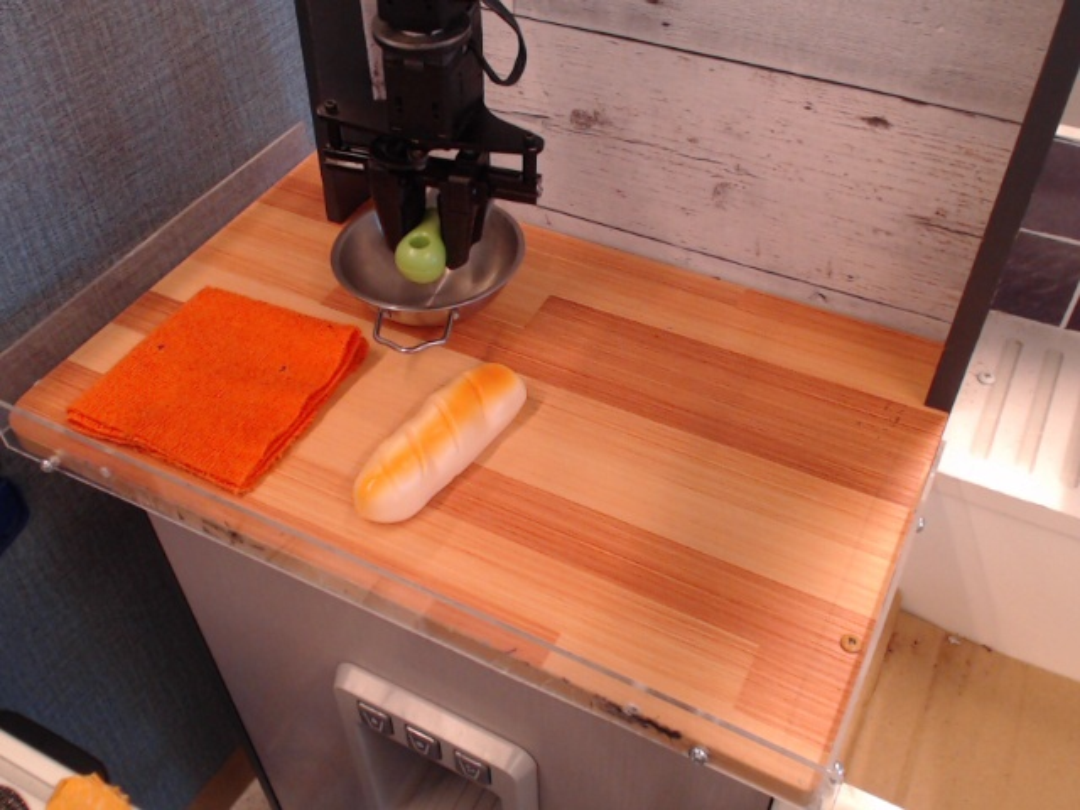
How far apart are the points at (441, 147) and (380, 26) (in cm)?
5.5
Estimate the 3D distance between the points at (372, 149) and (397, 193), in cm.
2.5
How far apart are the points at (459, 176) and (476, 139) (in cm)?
1.7
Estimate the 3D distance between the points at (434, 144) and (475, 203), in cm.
3.2
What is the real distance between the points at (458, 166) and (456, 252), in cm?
4.1
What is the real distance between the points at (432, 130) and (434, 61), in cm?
3.1
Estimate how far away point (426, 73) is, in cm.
41.3
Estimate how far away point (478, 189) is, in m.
0.451
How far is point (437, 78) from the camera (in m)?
0.413
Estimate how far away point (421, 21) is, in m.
0.398
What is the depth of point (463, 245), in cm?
46.6
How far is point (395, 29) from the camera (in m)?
0.404
